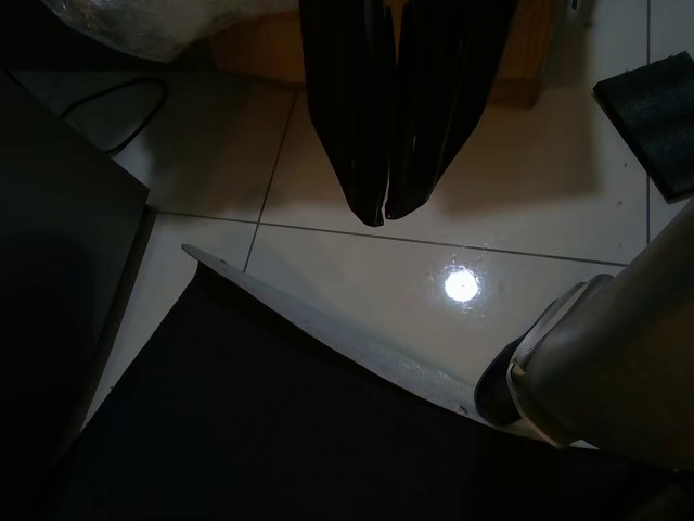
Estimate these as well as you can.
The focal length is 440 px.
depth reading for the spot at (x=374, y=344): 58.9 cm
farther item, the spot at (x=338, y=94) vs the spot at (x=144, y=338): the spot at (x=144, y=338)
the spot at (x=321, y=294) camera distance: 63.2 cm
